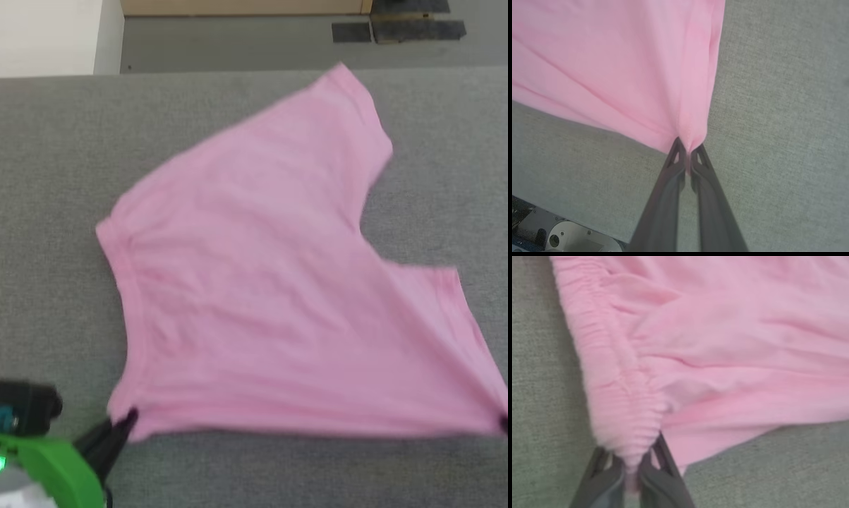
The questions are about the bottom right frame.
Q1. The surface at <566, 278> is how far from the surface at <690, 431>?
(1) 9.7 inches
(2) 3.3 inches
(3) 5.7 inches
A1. 2

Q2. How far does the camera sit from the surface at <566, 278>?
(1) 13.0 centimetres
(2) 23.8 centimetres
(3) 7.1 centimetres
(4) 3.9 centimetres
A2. 1

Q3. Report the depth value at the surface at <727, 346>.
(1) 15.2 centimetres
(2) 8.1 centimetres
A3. 1

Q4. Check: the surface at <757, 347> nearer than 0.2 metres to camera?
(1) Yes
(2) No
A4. 1

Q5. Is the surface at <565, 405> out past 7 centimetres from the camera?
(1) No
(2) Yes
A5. 2

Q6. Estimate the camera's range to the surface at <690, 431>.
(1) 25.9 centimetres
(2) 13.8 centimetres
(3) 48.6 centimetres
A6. 2

